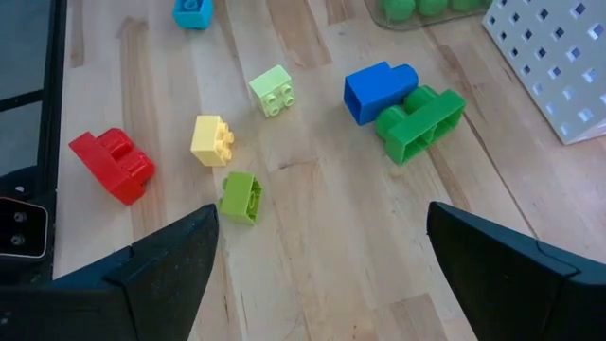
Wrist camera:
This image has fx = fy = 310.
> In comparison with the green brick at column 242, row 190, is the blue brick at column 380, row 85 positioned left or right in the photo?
right
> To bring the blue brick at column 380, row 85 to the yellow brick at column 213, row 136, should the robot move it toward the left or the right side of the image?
left
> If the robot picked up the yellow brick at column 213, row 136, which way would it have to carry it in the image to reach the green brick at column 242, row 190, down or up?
down
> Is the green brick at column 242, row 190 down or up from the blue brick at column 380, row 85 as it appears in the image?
down
